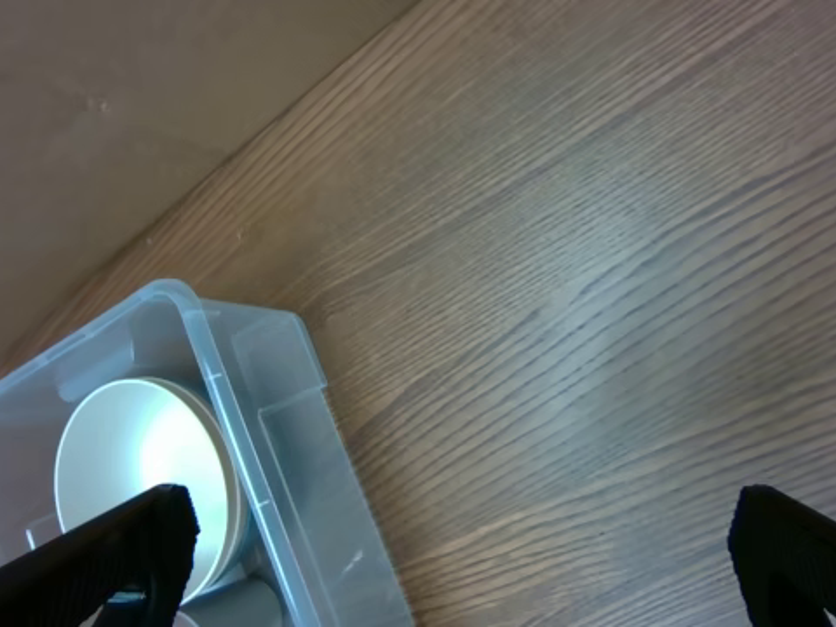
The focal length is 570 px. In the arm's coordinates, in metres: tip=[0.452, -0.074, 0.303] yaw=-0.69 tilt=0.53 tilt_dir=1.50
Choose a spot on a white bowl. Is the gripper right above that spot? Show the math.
White bowl: pixel (140, 438)
Spot straight below the gripper: (603, 360)
Gap right in the picture ≈ -0.349 m
Gap up in the picture ≈ -0.067 m
Picture right, in the arm's axes = (cos(yaw), sin(yaw)) = (cos(-0.69), sin(-0.69)) = (0.771, -0.637)
Picture up, in the arm's axes = (-sin(yaw), cos(yaw)) = (0.637, 0.771)
Move = gap right × picture right + gap up × picture up = -0.349 × (0.771, -0.637) + (-0.067) × (0.637, 0.771) = (-0.312, 0.171) m
New position = tip + move = (0.452, -0.074) + (-0.312, 0.171) = (0.140, 0.097) m
Distance to move = √((-0.312)² + 0.171²) = 0.356 m
Lined up (within 0.02 m)? 0.356 ≥ 0.02, so no
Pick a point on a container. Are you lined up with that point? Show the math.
Container: pixel (229, 349)
Spot straight below the gripper: (603, 360)
Gap right in the picture ≈ -0.224 m
Gap up in the picture ≈ 0.009 m
Picture right, in the arm's axes = (cos(yaw), sin(yaw)) = (cos(-0.69), sin(-0.69)) = (0.771, -0.637)
Picture up, in the arm's axes = (-sin(yaw), cos(yaw)) = (0.637, 0.771)
Move = gap right × picture right + gap up × picture up = -0.224 × (0.771, -0.637) + 0.009 × (0.637, 0.771) = (-0.167, 0.150) m
New position = tip + move = (0.452, -0.074) + (-0.167, 0.150) = (0.285, 0.076) m
Distance to move = √((-0.167)² + 0.150²) = 0.224 m
Lined up (within 0.02 m)? 0.224 ≥ 0.02, so no
